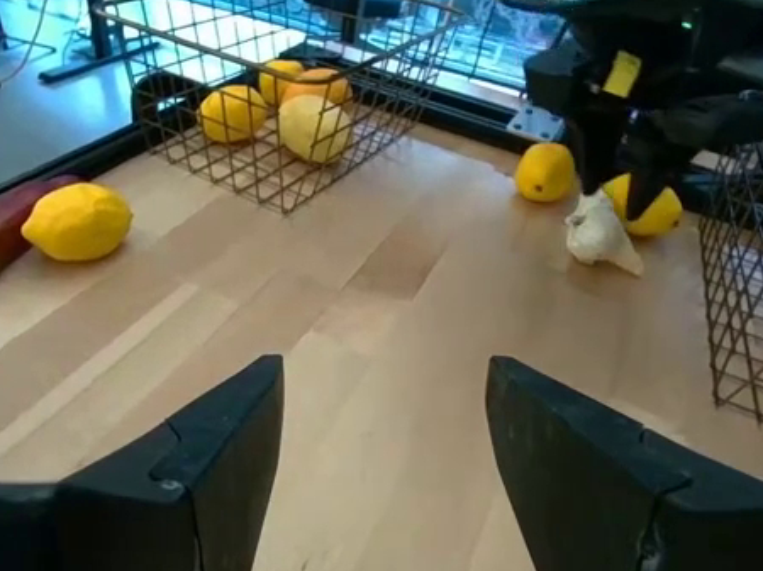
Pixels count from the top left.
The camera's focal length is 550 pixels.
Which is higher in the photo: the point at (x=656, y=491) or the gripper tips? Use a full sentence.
The gripper tips are higher in the photo.
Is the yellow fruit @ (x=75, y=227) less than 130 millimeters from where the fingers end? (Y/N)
N
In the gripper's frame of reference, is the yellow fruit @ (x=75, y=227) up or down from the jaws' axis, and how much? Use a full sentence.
The up/down move of the end effector in its own frame that lines it up with the yellow fruit @ (x=75, y=227) is 27 millimeters down.
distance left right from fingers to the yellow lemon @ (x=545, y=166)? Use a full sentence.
The horizontal offset in the image from the tool tip to the yellow lemon @ (x=545, y=166) is 177 millimeters to the right.
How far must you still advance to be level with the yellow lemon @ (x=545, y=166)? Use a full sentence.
In the gripper's forward direction, the gap from the tips to the yellow lemon @ (x=545, y=166) measures 402 millimeters.
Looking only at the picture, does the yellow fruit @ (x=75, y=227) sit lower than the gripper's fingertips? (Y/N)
N.
